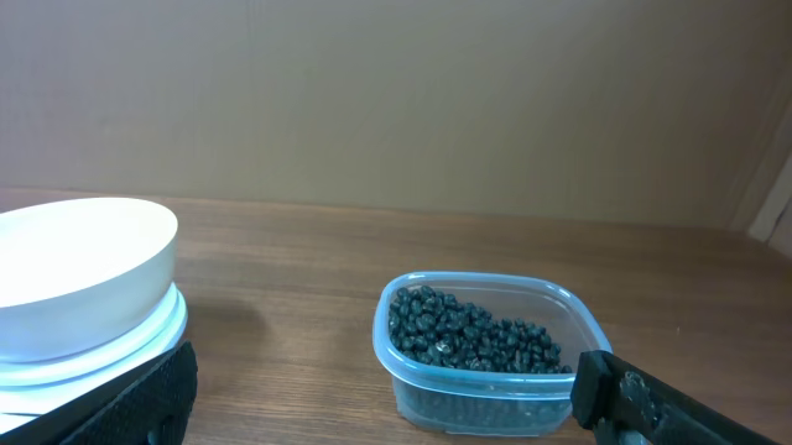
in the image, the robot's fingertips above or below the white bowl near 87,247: Below.
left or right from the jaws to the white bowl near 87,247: Left.
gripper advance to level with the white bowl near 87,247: 250 mm.
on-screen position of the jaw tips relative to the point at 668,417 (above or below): Above.
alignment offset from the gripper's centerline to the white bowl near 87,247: Left 284 mm; down 103 mm.
